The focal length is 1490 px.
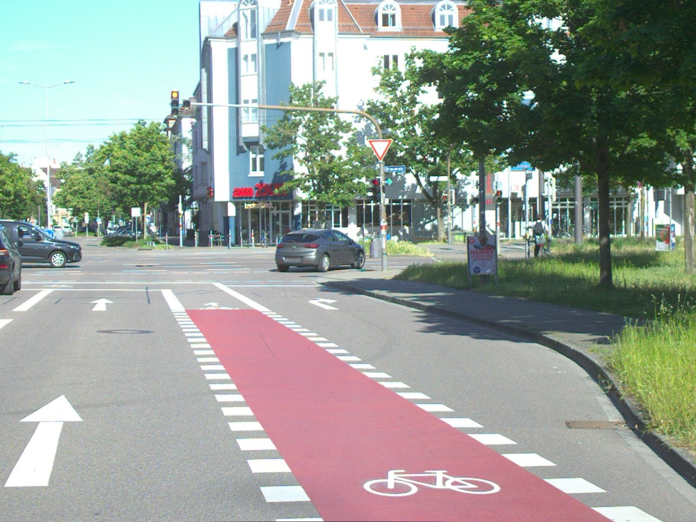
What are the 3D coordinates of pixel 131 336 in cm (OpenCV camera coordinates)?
(-324, 112, 2219)

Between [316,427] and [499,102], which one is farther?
[499,102]

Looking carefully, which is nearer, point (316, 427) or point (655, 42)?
point (316, 427)

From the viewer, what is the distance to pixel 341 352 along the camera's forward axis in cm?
1955

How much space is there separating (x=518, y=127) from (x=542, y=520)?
22414mm

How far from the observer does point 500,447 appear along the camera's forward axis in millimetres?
10938

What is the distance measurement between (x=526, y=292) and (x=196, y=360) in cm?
1489

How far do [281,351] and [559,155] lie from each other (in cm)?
1184

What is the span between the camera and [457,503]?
8.60 m

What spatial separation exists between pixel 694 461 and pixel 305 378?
22.2ft

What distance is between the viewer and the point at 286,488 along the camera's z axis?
9.15 metres

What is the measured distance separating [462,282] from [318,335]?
1444 centimetres

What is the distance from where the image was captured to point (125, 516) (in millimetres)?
8338

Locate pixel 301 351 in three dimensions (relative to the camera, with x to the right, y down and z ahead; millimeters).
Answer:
(-610, 1172, 19410)

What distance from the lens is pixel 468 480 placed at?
377 inches

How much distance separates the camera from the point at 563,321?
2391 cm

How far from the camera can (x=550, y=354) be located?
1930 cm

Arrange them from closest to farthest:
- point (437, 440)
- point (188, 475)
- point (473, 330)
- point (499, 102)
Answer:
1. point (188, 475)
2. point (437, 440)
3. point (473, 330)
4. point (499, 102)

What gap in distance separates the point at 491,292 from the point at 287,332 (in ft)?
35.8

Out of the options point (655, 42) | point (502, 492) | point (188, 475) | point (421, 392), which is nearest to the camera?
point (502, 492)

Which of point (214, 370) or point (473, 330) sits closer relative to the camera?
point (214, 370)

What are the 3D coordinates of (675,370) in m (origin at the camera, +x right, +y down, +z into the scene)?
(2.74, 0.91, 12.55)

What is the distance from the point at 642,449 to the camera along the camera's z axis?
36.1 ft
